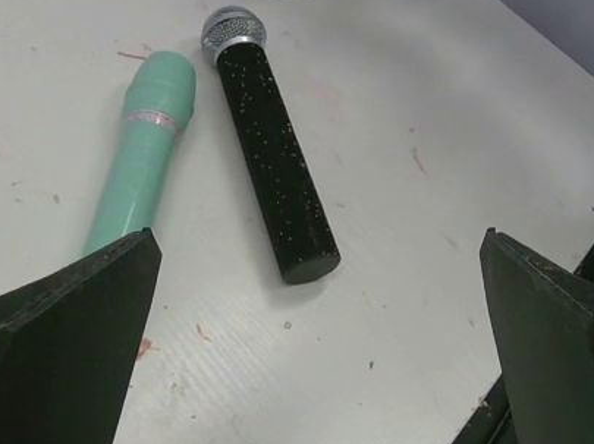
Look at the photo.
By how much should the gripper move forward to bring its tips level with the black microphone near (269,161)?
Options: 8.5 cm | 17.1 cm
17.1 cm
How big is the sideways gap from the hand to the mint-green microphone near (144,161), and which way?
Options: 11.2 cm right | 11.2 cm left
11.2 cm left
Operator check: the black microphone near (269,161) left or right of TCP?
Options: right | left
left
